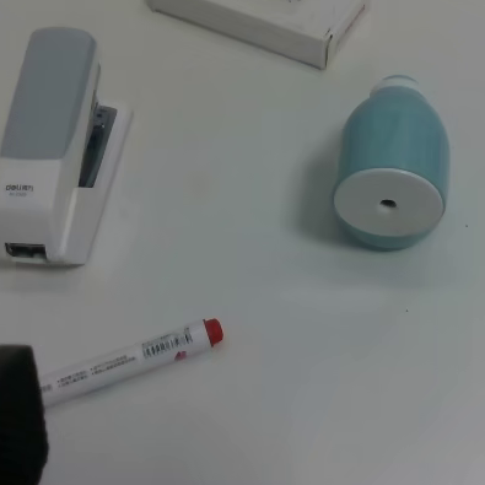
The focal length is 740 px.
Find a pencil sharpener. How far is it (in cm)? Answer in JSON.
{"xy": [392, 166], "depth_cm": 37.4}
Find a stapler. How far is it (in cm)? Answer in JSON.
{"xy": [55, 147], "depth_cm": 40.3}
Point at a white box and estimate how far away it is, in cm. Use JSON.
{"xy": [262, 0], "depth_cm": 53.8}
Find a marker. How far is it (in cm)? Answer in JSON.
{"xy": [133, 357], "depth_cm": 39.6}
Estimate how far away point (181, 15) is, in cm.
56.2
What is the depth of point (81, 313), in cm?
42.4
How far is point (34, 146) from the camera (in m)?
0.402
